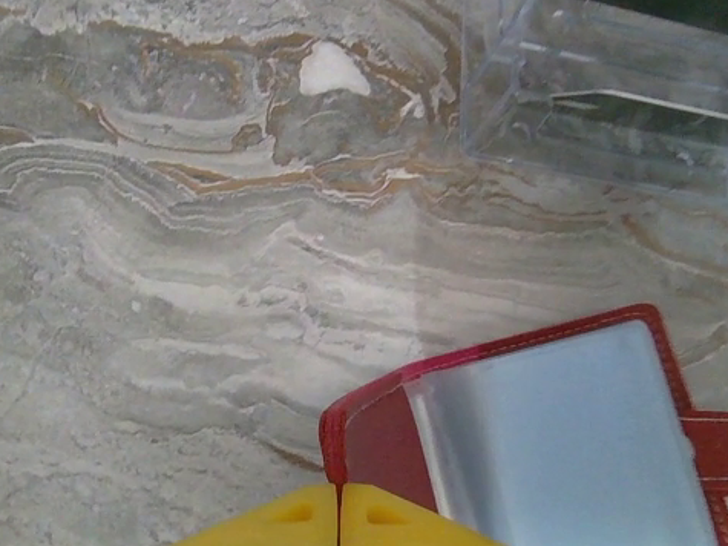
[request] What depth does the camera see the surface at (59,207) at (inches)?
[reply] 6 in
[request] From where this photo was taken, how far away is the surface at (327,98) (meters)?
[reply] 0.18 m
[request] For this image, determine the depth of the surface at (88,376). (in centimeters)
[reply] 15 cm
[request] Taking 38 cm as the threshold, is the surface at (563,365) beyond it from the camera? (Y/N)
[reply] N
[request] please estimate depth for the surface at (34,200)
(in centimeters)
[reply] 15 cm
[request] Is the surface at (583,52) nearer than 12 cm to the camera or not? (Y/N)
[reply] N
